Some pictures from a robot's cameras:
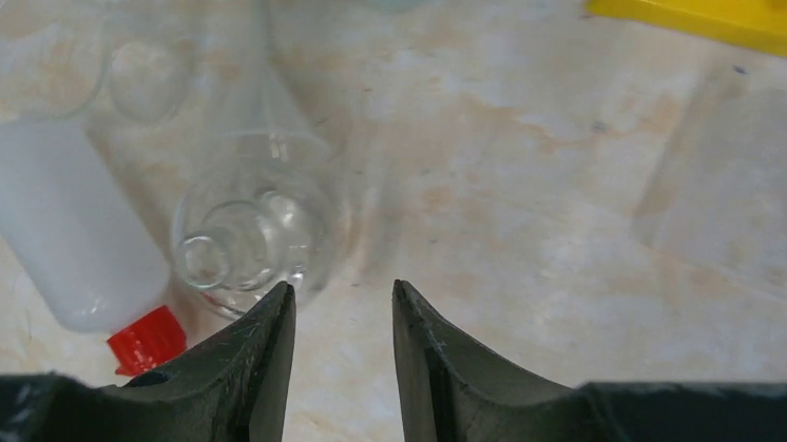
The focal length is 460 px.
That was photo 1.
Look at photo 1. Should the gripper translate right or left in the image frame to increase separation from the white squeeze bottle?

right

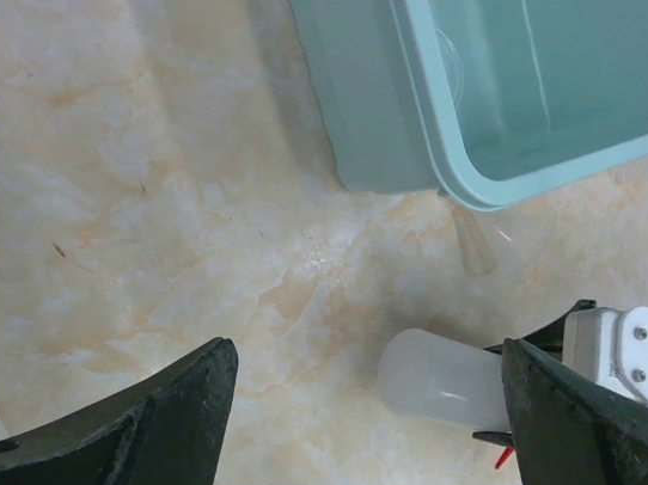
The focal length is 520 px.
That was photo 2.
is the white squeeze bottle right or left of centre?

right

